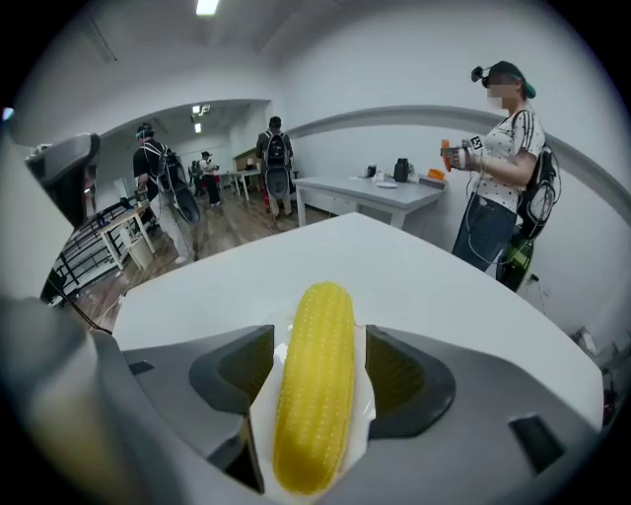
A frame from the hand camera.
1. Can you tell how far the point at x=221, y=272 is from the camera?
0.25 m.
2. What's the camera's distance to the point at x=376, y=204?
0.77 m.
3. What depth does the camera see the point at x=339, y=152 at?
1.88 m.
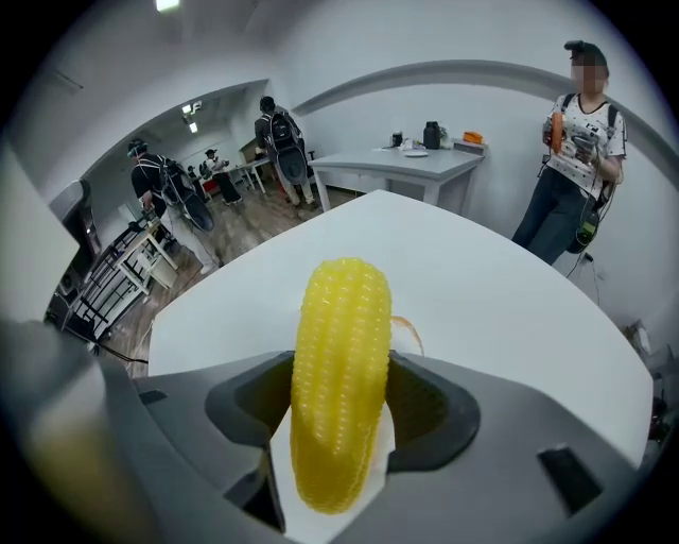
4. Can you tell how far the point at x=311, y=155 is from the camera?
2.17 m.
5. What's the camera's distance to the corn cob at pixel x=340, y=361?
0.07 m.
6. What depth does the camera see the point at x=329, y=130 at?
1.90 m.
